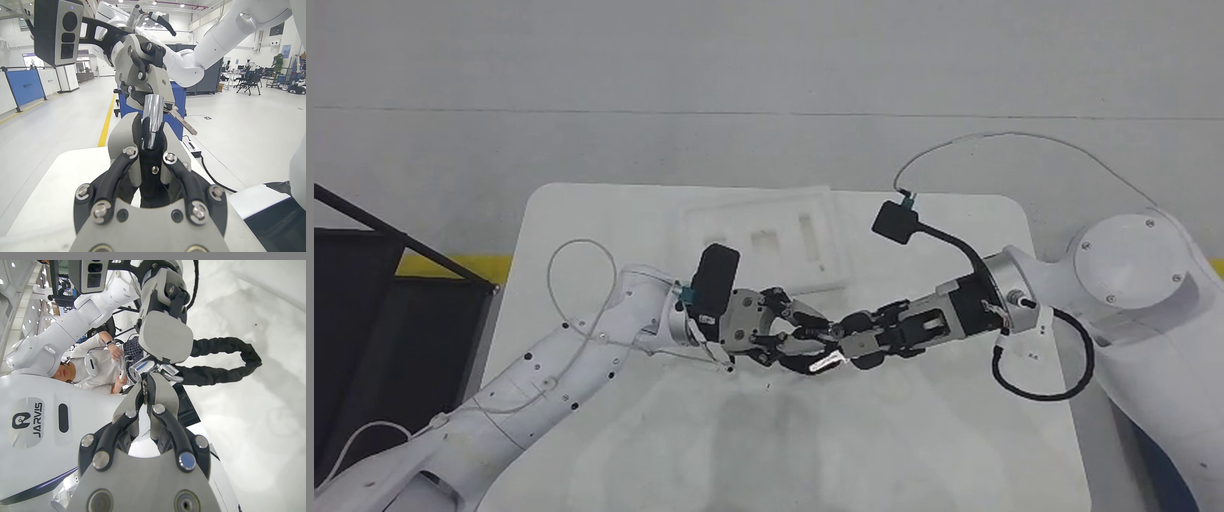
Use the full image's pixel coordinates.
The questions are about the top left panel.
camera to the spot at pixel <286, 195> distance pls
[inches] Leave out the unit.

23.2

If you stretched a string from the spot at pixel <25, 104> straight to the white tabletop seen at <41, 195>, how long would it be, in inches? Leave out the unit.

204.4

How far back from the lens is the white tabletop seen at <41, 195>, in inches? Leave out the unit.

14.9

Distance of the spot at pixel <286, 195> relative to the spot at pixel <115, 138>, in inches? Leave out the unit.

36.5

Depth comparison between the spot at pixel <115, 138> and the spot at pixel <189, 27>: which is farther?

spot at pixel <189, 27>

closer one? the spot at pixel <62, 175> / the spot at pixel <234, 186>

spot at pixel <62, 175>

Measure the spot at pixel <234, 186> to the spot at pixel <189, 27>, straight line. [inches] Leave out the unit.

308.6

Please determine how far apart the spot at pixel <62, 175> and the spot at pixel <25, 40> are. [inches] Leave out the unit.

280.1

